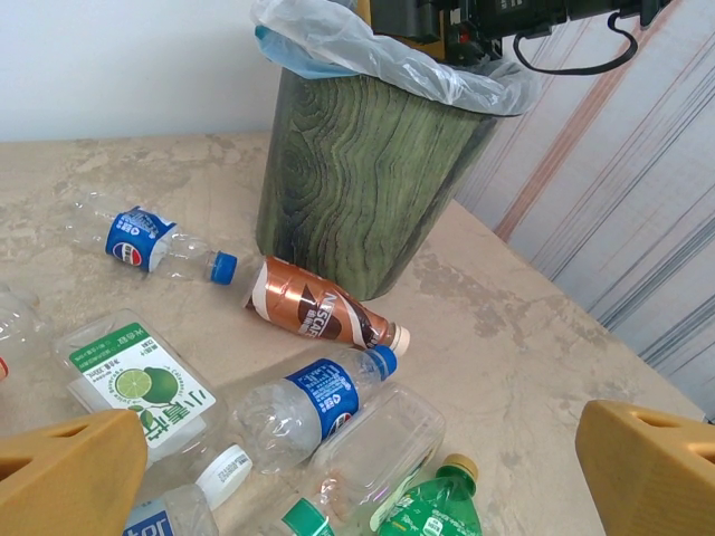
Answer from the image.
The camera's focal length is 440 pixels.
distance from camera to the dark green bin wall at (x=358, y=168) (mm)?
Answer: Maybe 366 millimeters.
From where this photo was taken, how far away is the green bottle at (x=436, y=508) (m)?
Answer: 0.309 meters, roughly.
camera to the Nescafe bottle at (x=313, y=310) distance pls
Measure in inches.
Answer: Approximately 15.5 inches.
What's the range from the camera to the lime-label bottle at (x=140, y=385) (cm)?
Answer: Roughly 29.8 centimeters.
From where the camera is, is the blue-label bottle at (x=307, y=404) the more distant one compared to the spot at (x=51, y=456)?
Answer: yes
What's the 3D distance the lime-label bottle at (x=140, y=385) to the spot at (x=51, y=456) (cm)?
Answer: roughly 25.2 centimeters
